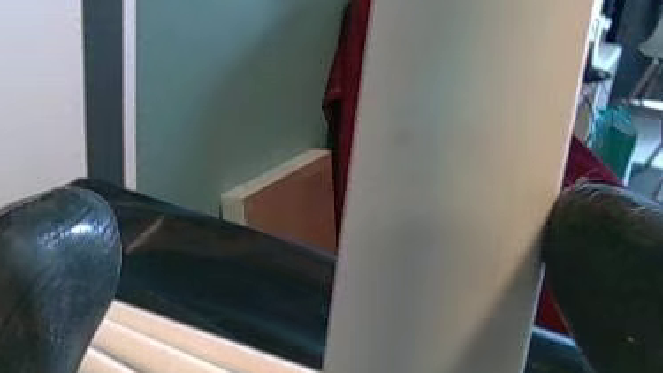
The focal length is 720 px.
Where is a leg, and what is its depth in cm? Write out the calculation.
Location: (457, 179)
Opposite edges: (352, 161), (557, 189)
Span in pixels = √((557 - 352)² + (189 - 161)²) = 207 px
Physical span ≈ 2.7 cm
Distance from the camera = focal length × physical span / span in pixels = 720 × 2.7 / 207 = 9.4 cm
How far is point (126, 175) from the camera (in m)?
0.96
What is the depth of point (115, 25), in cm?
89.3
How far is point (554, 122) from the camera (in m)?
0.09
